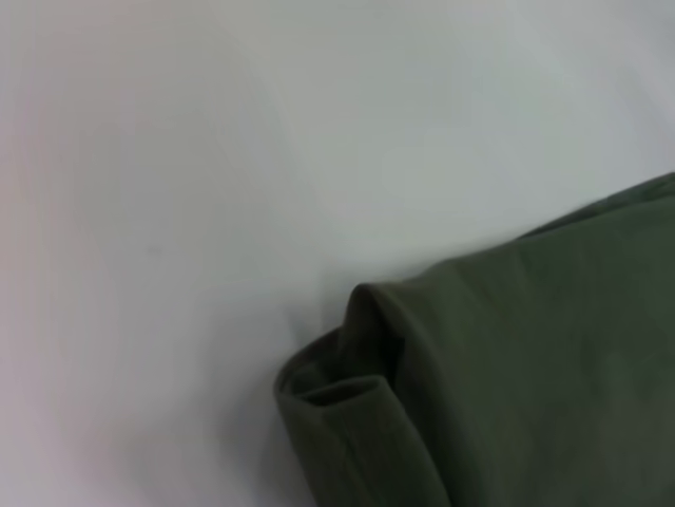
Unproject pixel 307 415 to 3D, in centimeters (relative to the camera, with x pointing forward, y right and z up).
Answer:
(20.1, -0.7, -4.9)

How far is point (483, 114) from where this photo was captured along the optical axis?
0.394m

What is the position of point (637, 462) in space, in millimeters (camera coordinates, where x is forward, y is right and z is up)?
(287, 136, -90)

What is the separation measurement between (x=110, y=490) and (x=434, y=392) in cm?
10.7

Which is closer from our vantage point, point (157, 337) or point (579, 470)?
point (157, 337)

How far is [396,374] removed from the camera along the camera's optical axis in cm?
22.8

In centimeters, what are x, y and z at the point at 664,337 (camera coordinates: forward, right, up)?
(34.3, 17.7, -4.2)

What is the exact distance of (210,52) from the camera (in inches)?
11.81

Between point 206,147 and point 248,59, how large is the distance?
0.066 metres

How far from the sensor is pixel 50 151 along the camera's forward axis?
23.2 centimetres

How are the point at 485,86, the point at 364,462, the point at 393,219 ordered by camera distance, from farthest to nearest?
the point at 485,86
the point at 393,219
the point at 364,462

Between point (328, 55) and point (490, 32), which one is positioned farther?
point (490, 32)

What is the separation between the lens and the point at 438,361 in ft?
0.753

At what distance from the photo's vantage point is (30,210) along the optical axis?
217 millimetres

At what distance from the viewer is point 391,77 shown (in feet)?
1.198

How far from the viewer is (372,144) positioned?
32.5cm

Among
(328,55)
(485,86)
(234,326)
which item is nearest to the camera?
(234,326)

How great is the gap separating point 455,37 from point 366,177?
17.1 cm

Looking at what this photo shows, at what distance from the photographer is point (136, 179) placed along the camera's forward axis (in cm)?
24.4

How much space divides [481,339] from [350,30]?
19.8cm

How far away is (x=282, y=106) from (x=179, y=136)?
61 millimetres

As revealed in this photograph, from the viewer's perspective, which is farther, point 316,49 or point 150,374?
point 316,49

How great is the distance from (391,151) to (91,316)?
17.9 centimetres
